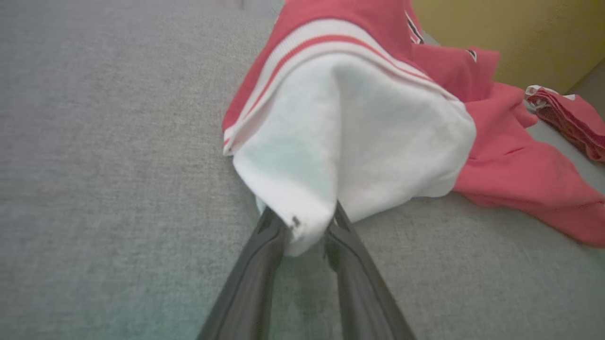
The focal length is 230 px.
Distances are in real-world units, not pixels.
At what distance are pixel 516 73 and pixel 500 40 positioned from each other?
9.5cm

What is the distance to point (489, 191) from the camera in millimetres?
131

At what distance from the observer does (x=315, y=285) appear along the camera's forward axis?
9.2 centimetres

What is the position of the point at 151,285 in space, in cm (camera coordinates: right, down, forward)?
(-5.1, 3.6, 7.7)

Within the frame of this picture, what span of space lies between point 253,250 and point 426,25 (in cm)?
101.9

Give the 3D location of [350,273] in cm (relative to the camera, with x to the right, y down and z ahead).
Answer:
(1.4, 2.7, 6.6)

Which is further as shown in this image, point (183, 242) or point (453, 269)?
point (453, 269)

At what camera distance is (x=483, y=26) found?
1.984ft

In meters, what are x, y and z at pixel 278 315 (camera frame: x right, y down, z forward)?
(-0.009, 0.049, 0.083)

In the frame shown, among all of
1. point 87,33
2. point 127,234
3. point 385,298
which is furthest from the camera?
point 87,33

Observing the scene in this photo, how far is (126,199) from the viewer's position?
3.50 inches

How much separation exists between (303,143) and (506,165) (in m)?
0.15

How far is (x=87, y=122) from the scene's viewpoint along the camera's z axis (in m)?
0.10

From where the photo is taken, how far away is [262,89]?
97mm

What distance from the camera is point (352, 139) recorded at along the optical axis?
0.336 feet

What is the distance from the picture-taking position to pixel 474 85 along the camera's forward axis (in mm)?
182

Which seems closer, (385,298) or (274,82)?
(385,298)

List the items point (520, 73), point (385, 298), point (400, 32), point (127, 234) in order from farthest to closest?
1. point (520, 73)
2. point (400, 32)
3. point (127, 234)
4. point (385, 298)

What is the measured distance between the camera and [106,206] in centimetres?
8.5

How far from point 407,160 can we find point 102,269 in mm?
131

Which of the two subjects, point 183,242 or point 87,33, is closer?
point 183,242

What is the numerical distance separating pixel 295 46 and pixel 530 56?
762 mm

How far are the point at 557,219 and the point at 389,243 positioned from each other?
5.72 inches
